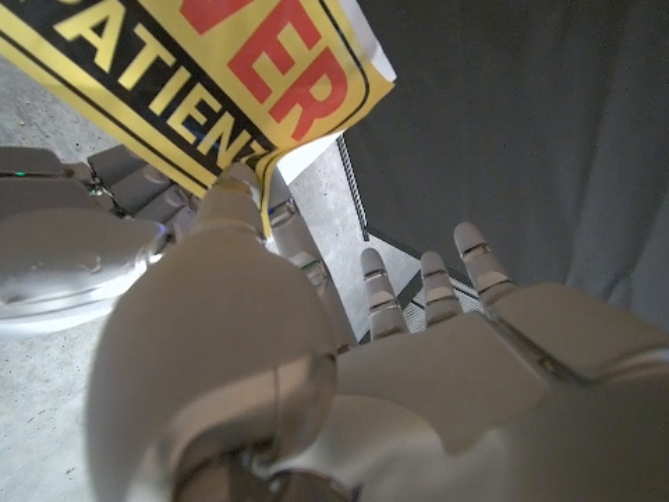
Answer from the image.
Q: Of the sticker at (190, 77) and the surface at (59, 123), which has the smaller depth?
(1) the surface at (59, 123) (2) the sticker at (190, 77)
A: 2
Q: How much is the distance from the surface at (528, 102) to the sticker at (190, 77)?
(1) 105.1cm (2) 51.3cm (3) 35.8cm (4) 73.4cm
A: 2
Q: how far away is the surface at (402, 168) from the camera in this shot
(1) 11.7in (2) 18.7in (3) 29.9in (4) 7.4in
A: 3
